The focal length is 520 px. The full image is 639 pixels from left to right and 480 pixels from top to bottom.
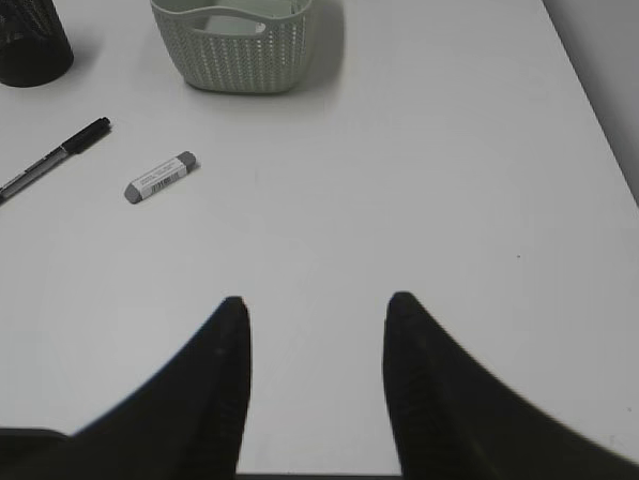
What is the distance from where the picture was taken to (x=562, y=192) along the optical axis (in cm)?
44.0

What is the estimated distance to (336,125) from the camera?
19.14 inches

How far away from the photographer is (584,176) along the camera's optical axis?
17.76 inches

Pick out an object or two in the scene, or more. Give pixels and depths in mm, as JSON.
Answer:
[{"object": "pen", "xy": [45, 165], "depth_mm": 445}]

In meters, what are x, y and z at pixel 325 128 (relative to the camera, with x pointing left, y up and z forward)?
(-0.006, 0.104, 0.484)

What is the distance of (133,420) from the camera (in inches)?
2.91

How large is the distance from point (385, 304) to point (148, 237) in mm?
188

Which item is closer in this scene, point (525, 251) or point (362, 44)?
point (525, 251)

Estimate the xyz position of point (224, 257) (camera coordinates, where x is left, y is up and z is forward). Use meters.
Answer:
(0.072, -0.013, 0.397)

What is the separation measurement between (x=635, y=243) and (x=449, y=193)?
0.479 ft

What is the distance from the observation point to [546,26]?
0.584m

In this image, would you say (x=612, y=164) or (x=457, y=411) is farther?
(x=612, y=164)

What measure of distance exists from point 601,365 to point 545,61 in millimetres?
338

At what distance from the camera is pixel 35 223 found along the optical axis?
414 millimetres

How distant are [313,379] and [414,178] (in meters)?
0.197

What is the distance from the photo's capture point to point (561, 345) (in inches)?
14.10

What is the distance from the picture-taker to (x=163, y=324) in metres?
0.364
